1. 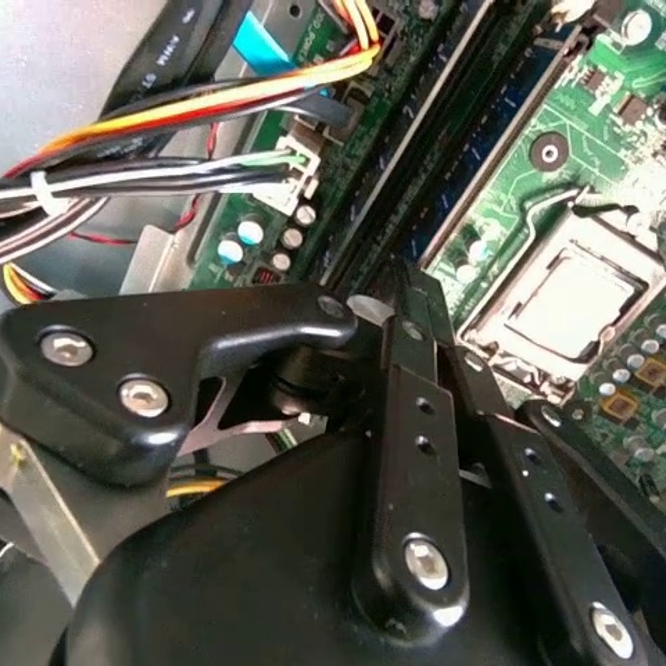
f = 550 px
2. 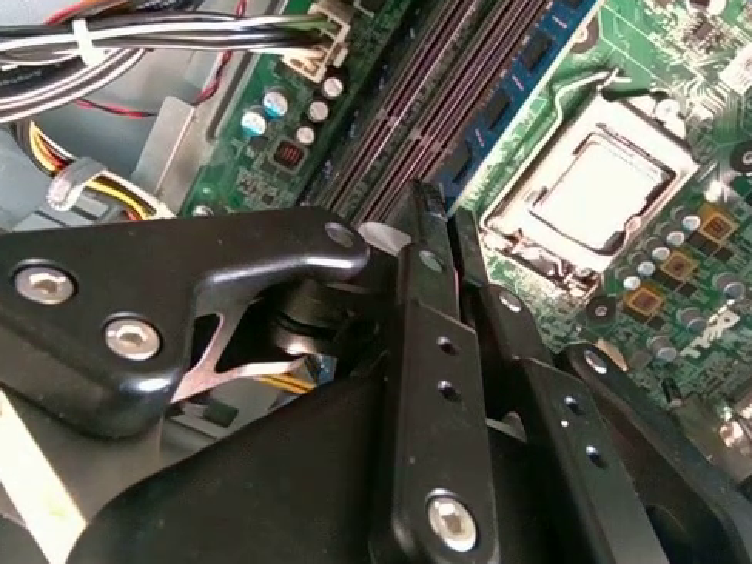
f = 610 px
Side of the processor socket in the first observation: right.
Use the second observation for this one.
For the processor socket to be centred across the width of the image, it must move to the left.
